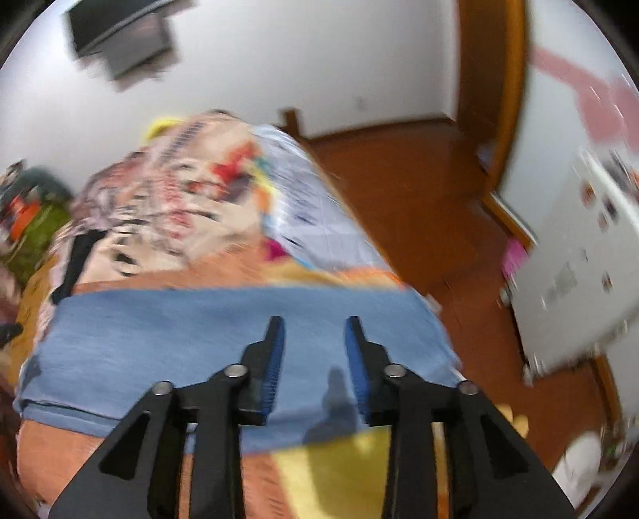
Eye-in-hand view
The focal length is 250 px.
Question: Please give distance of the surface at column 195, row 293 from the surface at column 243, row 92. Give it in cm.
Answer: 140.7 centimetres.

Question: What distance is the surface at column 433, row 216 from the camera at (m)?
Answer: 1.051 metres.

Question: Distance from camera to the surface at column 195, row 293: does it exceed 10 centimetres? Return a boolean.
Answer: True

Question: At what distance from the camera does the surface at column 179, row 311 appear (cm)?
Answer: 25.7 centimetres.

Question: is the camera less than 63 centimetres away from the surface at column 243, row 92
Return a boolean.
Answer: False

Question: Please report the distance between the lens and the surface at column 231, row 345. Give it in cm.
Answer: 23.1 centimetres.

